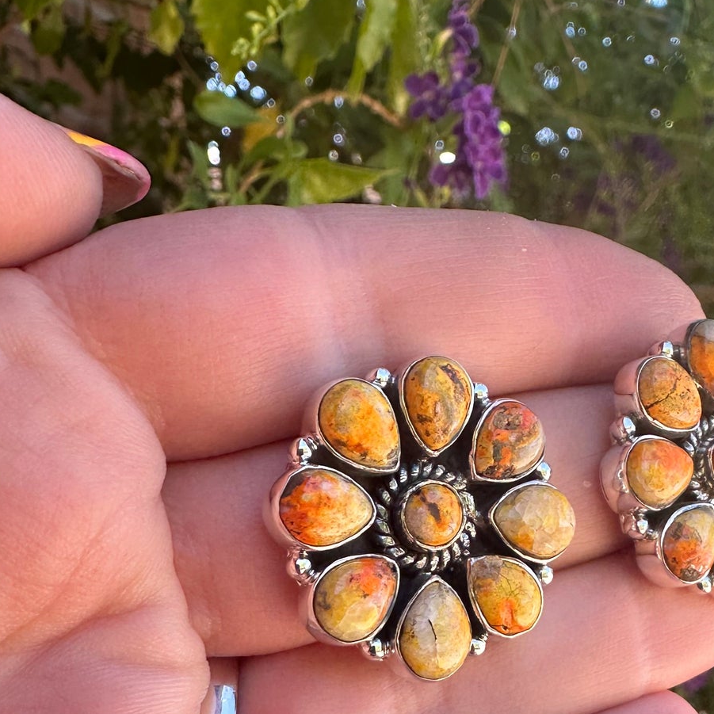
The yellow gemstone at <323, 507> lies at roughly 14.6 centimetres from the camera.
To grasp the flower-shaped cluster at <418, 515>, the gripper must open about 2.8 centimetres.
The flower-shaped cluster at <418, 515> has a depth from the camera of 15.4 centimetres.
